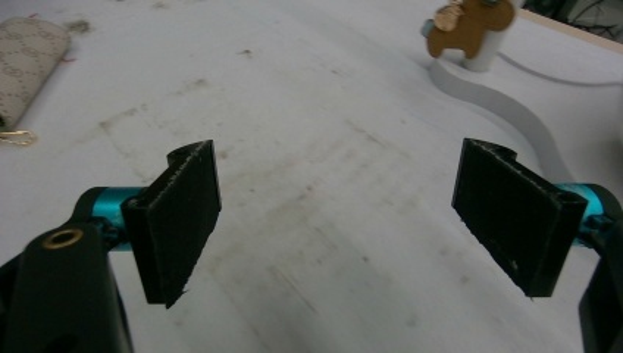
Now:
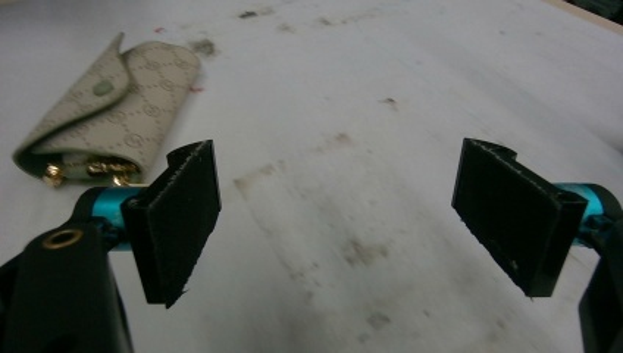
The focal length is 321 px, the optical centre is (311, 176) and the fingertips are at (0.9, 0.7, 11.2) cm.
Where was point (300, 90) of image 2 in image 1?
[168, 51]
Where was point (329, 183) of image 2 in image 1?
[185, 115]
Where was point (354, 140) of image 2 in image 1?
[211, 83]
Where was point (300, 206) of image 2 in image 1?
[158, 134]
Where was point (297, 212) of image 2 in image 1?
[155, 139]
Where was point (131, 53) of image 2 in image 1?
out of view
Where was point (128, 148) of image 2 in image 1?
out of view
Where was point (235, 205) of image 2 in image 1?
[100, 139]
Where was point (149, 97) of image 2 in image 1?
[9, 61]
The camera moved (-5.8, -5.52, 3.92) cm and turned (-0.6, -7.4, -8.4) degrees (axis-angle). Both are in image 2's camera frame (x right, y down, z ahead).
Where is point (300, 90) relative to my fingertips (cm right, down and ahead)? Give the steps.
Same point in image 1: (168, 51)
Lens distortion: small
With the camera's turn undone = (168, 51) rotated by (0.6, 7.4, 8.4) degrees = (233, 37)
Disparity in x = 233 − 300 = -67 px
Pixels from centre = 233 − 311 = -78 px
Depth = (focal length × move right − pixels from centre × move ahead) ÷ disparity = (321 × (-5.8) − (-78) × 3.92) ÷ (-67) = (-1861.8 − (-305.76)) ÷ (-67) = -1556.04 ÷ (-67) = 23.2 cm
Right of the camera = (x − centre x) × depth ÷ focal length = (300 − 311) × 23.2 ÷ 321 = -0.8 cm
Down from the camera = (y − centre y) × depth ÷ focal length = (90 − 176) × 23.2 ÷ 321 = -6.2 cm
From the fingertips = (right, down, depth) − fingertips = (-0.8, -6.2, 23.2) − (0.9, 0.7, 11.2) = (-1.7, -6.9, 12.0) cm
Would closing now pinch that exact spot? no
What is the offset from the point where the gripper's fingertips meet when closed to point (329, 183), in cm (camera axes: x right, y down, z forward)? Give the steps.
Same point in image 1: (185, 115)
Lens distortion: small
With the camera's turn undone = (185, 115) rotated by (0.6, 7.4, 8.4) degrees = (240, 100)
Disparity in x = 240 − 329 = -89 px
Pixels from centre = 240 − 311 = -71 px
Depth = (focal length × move right − pixels from centre × move ahead) ÷ disparity = (321 × (-5.8) − (-71) × 3.92) ÷ (-89) = (-1861.8 − (-278.32)) ÷ (-89) = -1583.48 ÷ (-89) = 17.8 cm
Right of the camera = (x − centre x) × depth ÷ focal length = (329 − 311) × 17.8 ÷ 321 = 1.0 cm
Down from the camera = (y − centre y) × depth ÷ focal length = (183 − 176) × 17.8 ÷ 321 = 0.4 cm
From the fingertips = (right, down, depth) − fingertips = (1.0, 0.4, 17.8) − (0.9, 0.7, 11.2) = (0.1, -0.3, 6.6) cm
Would closing now pinch that exact spot? no
